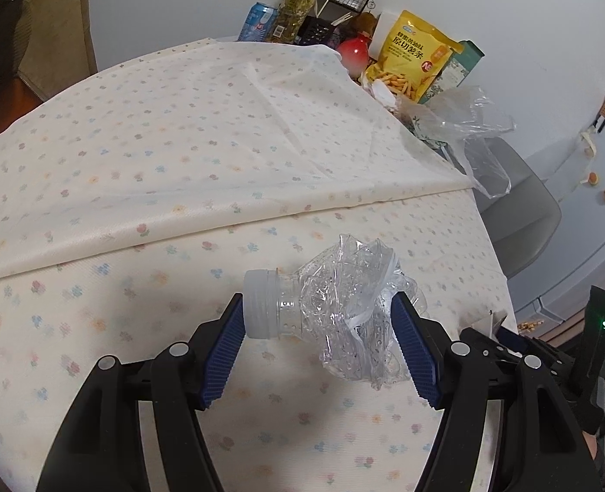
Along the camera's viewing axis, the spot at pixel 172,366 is 68 mm out.
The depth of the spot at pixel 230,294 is 158 mm.
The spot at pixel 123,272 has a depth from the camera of 132 mm.
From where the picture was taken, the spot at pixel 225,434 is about 109 mm away.
